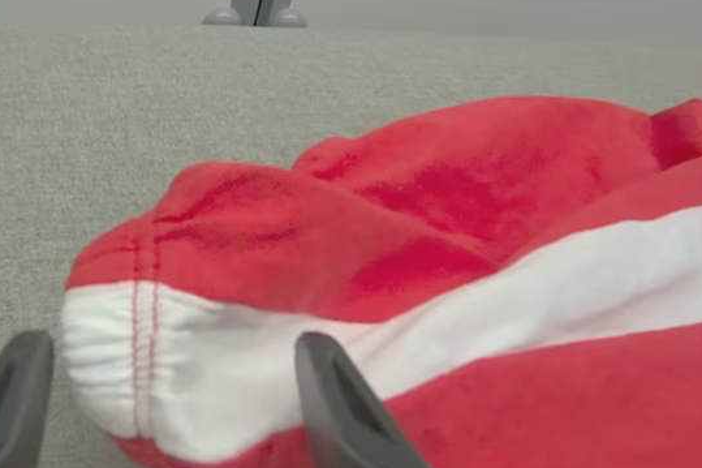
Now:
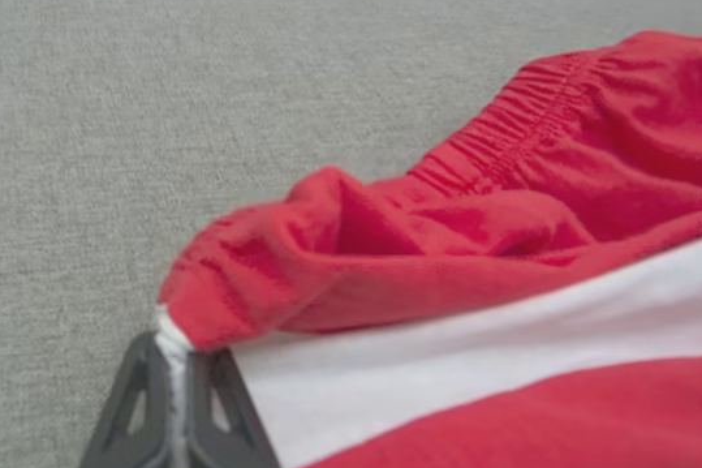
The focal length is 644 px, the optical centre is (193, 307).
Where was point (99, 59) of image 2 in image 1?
[54, 154]
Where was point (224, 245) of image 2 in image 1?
moved
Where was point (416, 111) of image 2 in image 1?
hidden
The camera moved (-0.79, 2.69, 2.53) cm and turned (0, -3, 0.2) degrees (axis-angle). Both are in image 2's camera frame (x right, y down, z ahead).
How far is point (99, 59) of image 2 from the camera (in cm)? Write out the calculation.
In image 1: (54, 154)
Lens distortion: small
Corrected for the turn = (54, 154) rotated by (0, 3, -0.2) degrees = (88, 156)
Disparity in y = 156 - 59 = 97 px
Pixels from centre = 156 - 307 = -151 px
Depth = (focal length * move down - pixels from centre * move ahead) / disparity = (644 * 2.69 - (-151) * 2.53) / 97 = (1732.36 - (-382.03)) / 97 = 2114.39 / 97 = 21.8 cm
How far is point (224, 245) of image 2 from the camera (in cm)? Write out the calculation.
In image 1: it moved, so can't triangulate
Depth: about 9.9 cm
